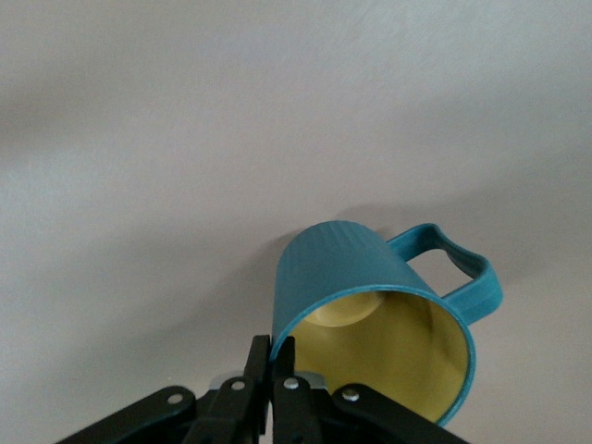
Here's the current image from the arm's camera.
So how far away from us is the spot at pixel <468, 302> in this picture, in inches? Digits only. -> 6.0
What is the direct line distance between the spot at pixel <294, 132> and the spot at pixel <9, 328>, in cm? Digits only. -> 28.3
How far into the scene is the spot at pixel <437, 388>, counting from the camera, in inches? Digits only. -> 6.2
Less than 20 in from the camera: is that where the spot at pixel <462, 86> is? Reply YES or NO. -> YES
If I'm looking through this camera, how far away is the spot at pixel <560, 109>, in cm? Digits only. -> 24.1
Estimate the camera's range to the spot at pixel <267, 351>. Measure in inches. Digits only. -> 5.7
